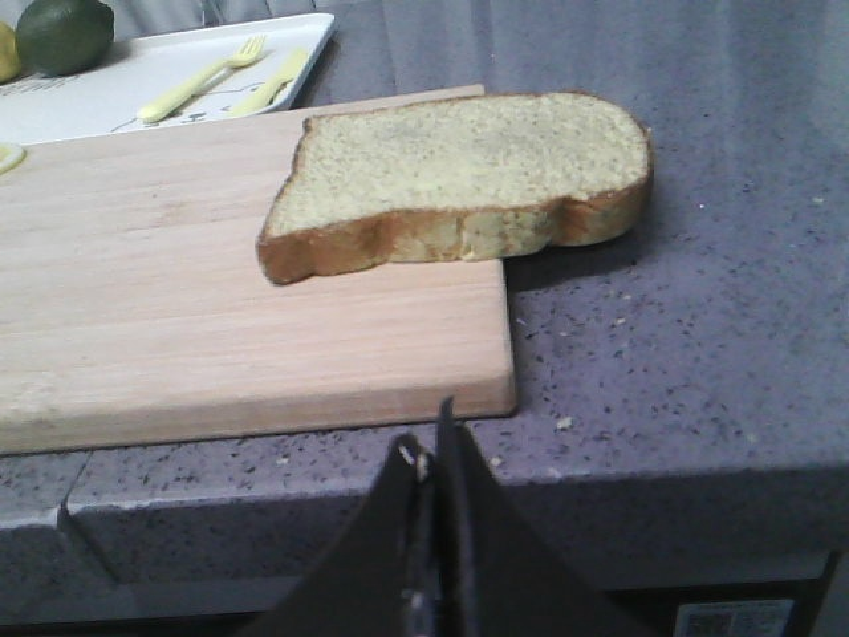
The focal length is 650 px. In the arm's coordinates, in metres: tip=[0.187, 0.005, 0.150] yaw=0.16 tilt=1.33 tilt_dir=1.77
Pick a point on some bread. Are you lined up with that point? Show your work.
Bread: at (458, 173)
Going straight down, the gripper lands at: (469, 617)
Gap right in the picture: about 0.010 m
Gap up in the picture: about 0.149 m
Picture right, in the arm's axes = (cos(yaw), sin(yaw)) = (cos(0.16), sin(0.16)) = (0.987, 0.159)
Picture up, in the arm's axes = (-sin(yaw), cos(yaw)) = (-0.159, 0.987)
Move = gap right * picture right + gap up * picture up = 0.010 * (0.987, 0.159) + 0.149 * (-0.159, 0.987) = (-0.014, 0.149) m
Goal = tip + move = (0.187, 0.005) + (-0.014, 0.149) = (0.173, 0.154) m
Length of the move = sqrt((-0.014)^2 + 0.149^2) = 0.150 m
Lined up (within 0.02 m)? 0.150 >= 0.02, so no
